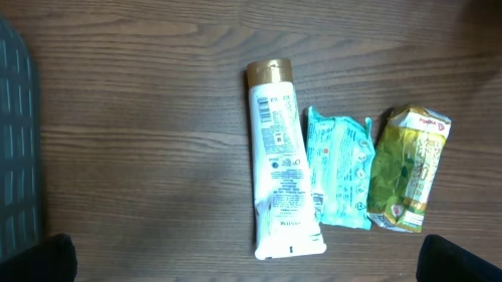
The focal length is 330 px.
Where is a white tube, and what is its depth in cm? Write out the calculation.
Position in the image: (281, 173)
Edges: (272, 59), (290, 256)
Size in the image = √((290 - 272)² + (256 - 59)²) = 198 px
Actual size ≈ 20.9 cm
Distance = focal length · actual size / size in the image = 330 · 20.9 / 198 = 34.8 cm
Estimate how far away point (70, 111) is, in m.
0.349
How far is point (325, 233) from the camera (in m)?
0.379
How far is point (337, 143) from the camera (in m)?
0.358
